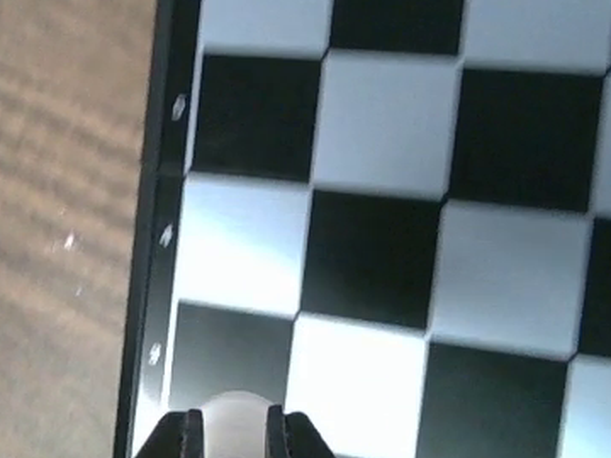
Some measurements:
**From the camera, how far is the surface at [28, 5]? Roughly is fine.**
About 19 centimeters

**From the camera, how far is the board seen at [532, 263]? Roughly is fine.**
About 16 centimeters

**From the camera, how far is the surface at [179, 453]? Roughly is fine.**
About 8 centimeters

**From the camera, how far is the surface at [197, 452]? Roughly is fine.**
About 8 centimeters

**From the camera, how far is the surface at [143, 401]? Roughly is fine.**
About 17 centimeters

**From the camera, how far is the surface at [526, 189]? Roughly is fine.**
About 16 centimeters

